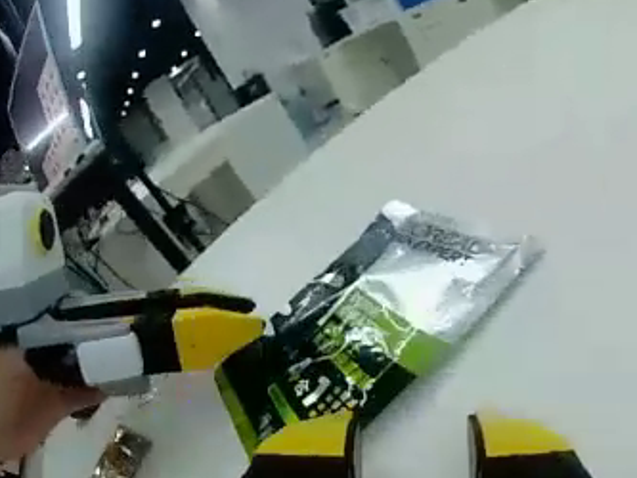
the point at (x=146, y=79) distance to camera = 4.996 meters
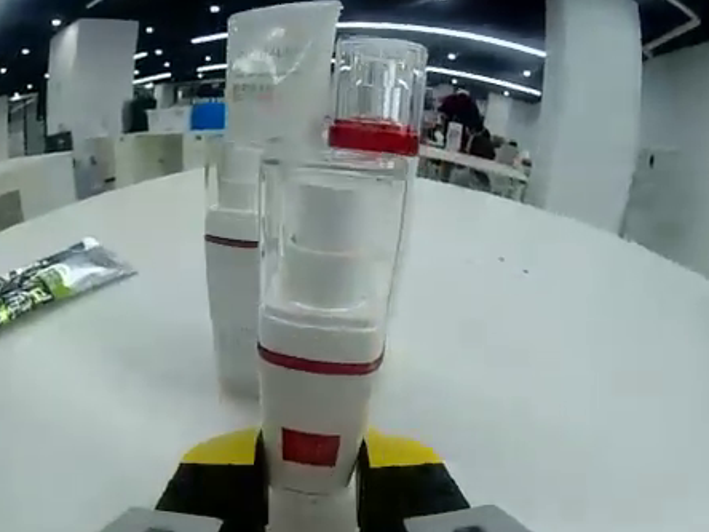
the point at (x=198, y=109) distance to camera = 2.826 meters
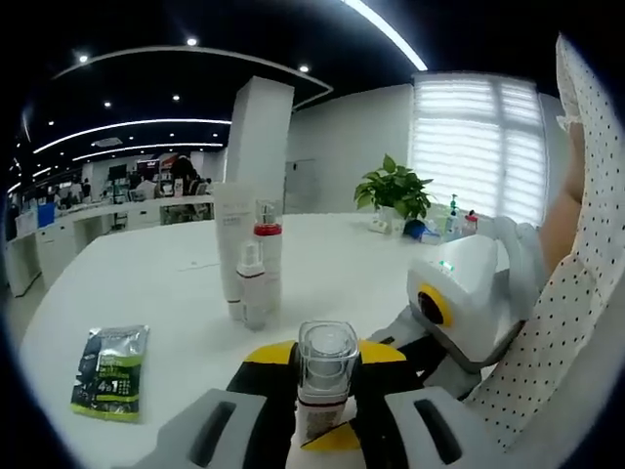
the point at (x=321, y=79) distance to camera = 2.229 meters
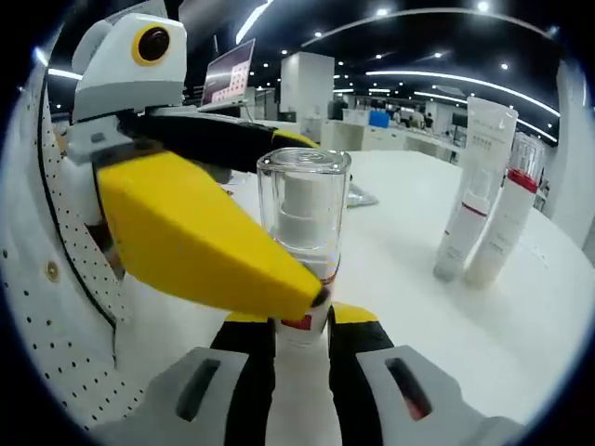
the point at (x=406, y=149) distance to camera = 2.468 meters
